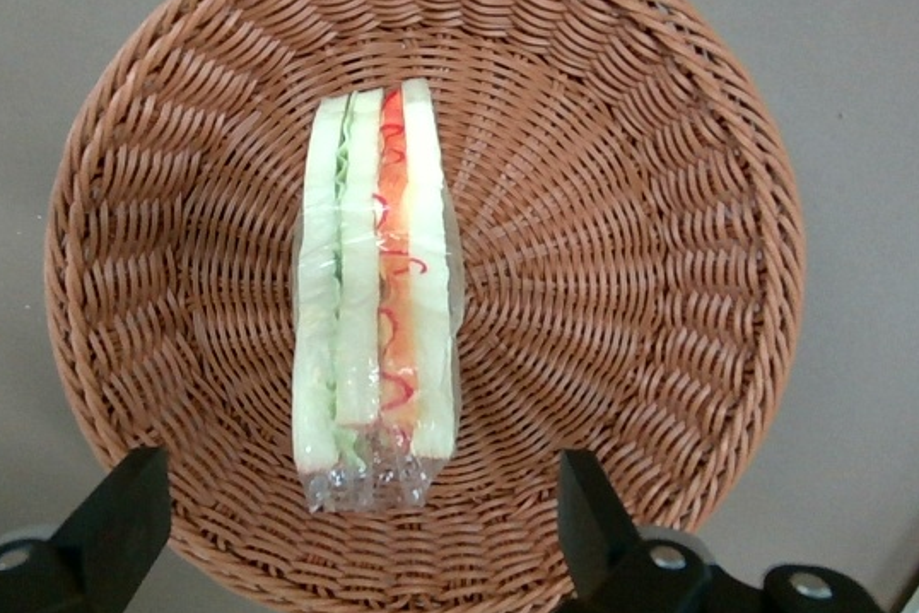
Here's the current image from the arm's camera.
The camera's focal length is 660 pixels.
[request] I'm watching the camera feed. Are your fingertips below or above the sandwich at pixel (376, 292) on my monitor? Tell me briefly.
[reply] In the image, the fingertips are below the sandwich at pixel (376, 292).
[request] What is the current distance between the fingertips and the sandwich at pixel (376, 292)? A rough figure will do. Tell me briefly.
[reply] 6cm.
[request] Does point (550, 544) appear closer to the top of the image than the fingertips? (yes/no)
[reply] No.
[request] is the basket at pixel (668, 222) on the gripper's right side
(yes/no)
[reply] yes
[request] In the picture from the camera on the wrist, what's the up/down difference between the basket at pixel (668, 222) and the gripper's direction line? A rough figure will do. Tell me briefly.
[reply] Shift 4cm up to line up.
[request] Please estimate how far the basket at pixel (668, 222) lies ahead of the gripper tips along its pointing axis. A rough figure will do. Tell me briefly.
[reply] 13cm more.
